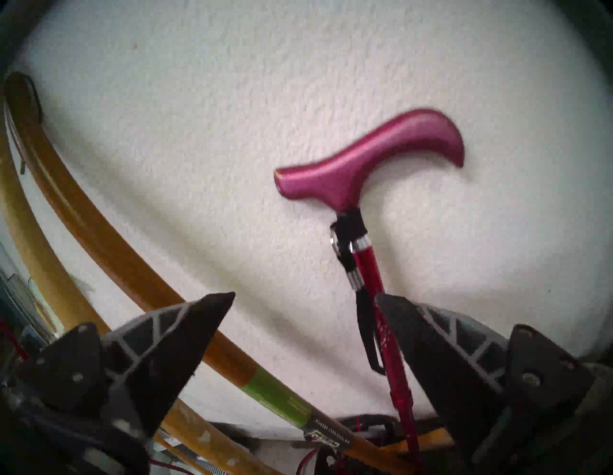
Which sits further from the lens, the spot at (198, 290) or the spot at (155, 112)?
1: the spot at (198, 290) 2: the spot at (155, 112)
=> 1
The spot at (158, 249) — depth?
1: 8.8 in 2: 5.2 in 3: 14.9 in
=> 1
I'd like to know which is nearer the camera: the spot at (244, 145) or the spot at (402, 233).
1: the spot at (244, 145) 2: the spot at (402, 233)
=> 1
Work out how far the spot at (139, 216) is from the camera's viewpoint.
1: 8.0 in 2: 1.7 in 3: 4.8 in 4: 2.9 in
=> 1
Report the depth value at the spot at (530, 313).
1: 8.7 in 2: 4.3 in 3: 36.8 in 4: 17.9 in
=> 1
